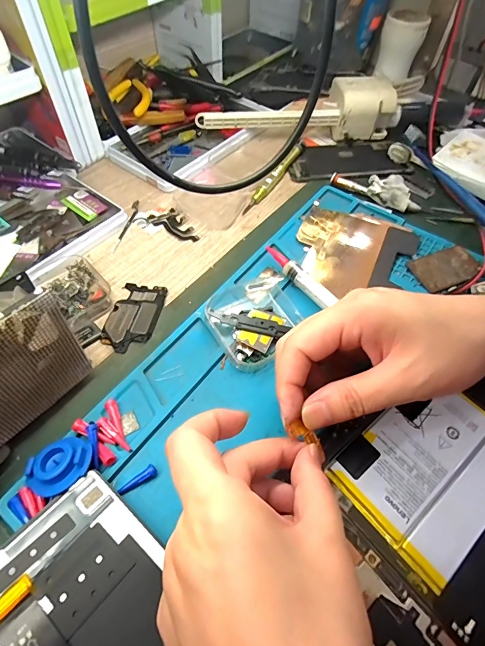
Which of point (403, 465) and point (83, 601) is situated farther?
point (403, 465)

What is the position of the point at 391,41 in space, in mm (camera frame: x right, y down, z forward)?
(192, -363, 476)

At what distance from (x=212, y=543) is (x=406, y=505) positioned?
132mm

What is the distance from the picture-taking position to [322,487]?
0.570 feet

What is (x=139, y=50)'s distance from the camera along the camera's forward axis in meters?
0.49

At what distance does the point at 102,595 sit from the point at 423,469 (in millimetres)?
186

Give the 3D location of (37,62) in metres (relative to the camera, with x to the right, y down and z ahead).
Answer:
(-0.171, -0.218, 0.309)

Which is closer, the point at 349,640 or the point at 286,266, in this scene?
the point at 349,640

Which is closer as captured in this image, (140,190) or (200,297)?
(200,297)

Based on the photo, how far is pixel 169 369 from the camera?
261 mm

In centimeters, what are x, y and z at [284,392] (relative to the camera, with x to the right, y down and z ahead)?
(2.3, 3.9, 20.2)

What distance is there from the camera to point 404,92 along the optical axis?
0.46 metres

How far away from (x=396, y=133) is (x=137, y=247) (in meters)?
0.33

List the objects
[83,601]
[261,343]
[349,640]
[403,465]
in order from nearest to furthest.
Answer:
[349,640] → [83,601] → [403,465] → [261,343]

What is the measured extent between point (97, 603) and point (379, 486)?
0.16m

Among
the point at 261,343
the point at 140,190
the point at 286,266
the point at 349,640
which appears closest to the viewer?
the point at 349,640

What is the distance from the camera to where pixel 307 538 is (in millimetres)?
147

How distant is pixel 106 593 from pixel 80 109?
1.284 feet

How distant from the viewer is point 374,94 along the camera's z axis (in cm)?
40.1

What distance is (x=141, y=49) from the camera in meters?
0.49

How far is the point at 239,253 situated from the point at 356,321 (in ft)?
0.55

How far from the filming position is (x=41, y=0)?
0.29 metres

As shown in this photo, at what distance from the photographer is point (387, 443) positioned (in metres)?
0.23
